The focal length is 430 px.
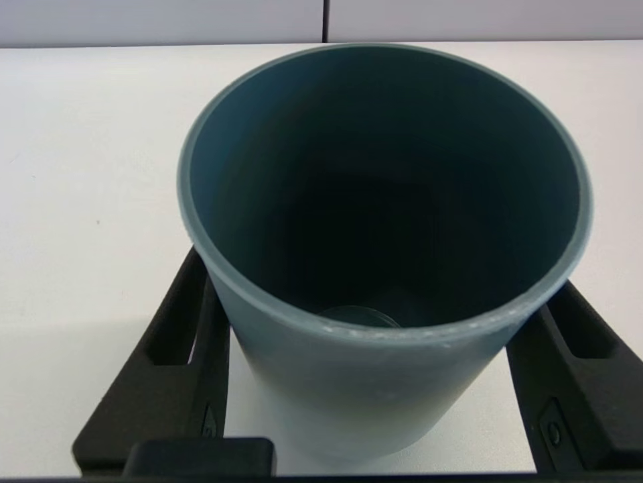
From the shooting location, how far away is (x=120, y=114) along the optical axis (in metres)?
0.279

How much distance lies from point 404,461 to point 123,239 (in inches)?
6.63

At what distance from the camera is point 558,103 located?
31.2cm

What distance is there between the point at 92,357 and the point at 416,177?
0.504ft

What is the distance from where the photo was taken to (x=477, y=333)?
6.4 centimetres

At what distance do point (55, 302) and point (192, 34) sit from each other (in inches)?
8.66

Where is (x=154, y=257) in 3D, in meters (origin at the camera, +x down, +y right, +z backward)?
(0.008, -0.084, -0.216)

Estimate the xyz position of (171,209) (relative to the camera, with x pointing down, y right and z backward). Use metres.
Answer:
(-0.017, -0.082, -0.235)

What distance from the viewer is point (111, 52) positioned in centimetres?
31.6

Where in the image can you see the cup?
(366, 376)

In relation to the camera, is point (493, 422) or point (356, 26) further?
point (356, 26)

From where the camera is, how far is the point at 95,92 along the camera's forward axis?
11.41 inches

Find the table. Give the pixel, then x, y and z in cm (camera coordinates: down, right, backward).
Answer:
[18, 202], at (-2.1, -16.5, -23.3)

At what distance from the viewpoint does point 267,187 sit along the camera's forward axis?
12.4 centimetres

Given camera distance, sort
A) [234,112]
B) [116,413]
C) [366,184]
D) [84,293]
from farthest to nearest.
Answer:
[84,293]
[366,184]
[234,112]
[116,413]

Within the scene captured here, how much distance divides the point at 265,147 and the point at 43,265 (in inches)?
6.27

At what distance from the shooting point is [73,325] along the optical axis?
193 mm

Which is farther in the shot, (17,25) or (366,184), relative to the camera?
(17,25)

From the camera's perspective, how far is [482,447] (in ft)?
0.560
